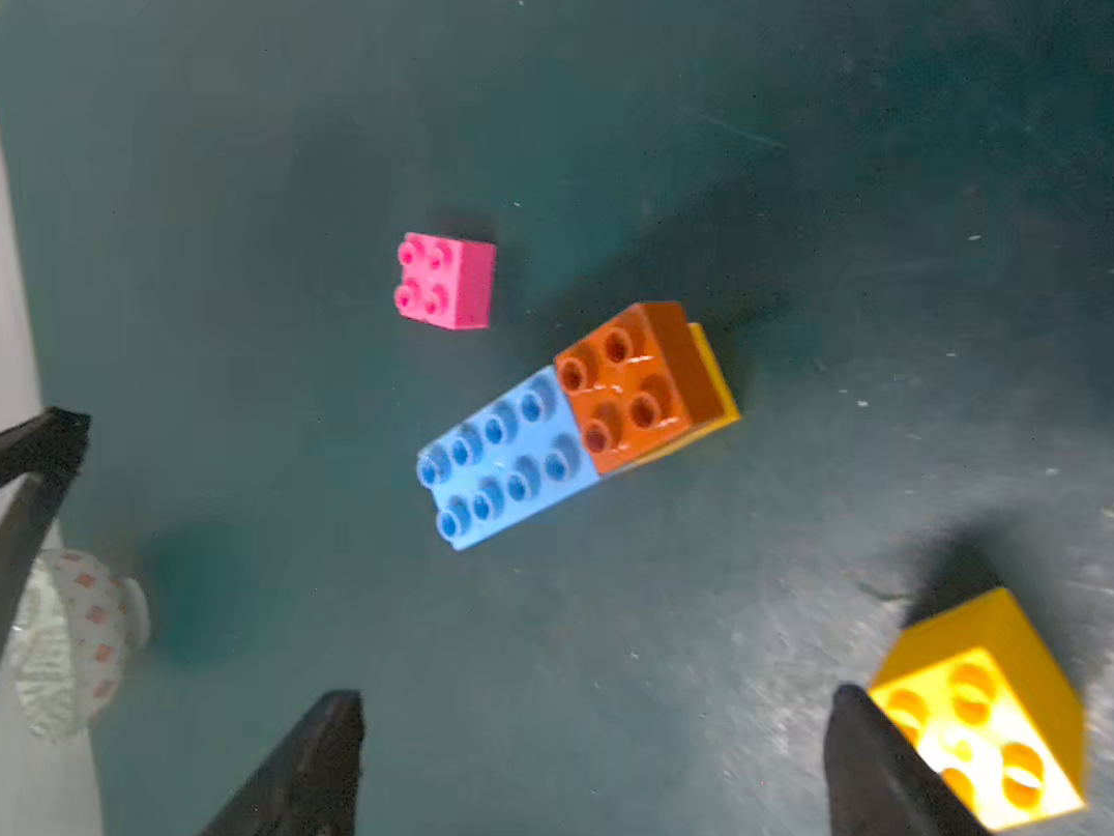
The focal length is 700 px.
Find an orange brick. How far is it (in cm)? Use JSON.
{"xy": [636, 384], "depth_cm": 17.5}
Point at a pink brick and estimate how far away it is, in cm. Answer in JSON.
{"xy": [449, 267], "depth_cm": 27.0}
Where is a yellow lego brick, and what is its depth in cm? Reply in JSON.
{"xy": [974, 691], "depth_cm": 14.9}
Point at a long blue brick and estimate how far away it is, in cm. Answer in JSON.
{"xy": [505, 466], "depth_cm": 20.1}
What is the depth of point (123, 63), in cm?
49.0
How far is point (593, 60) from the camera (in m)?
0.25
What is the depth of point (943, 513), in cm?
18.7
